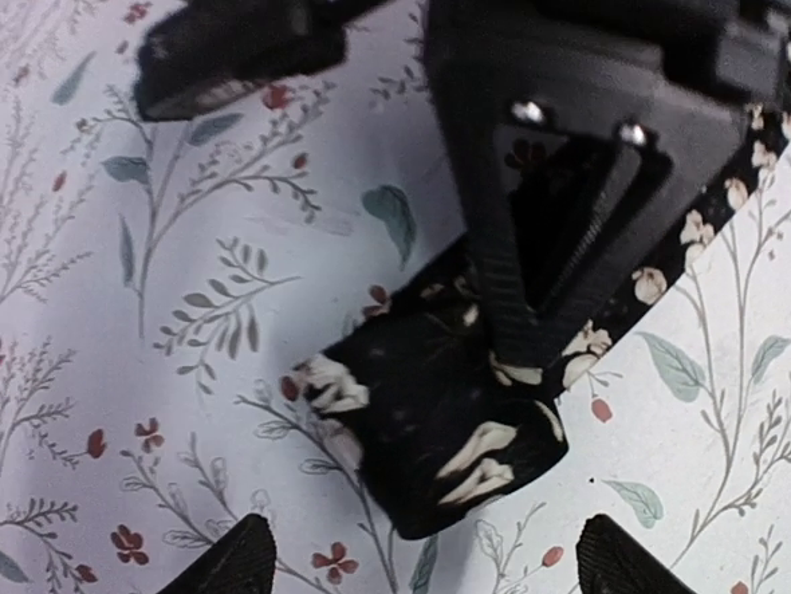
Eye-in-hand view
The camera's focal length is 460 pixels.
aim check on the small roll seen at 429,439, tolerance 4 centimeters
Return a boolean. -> true
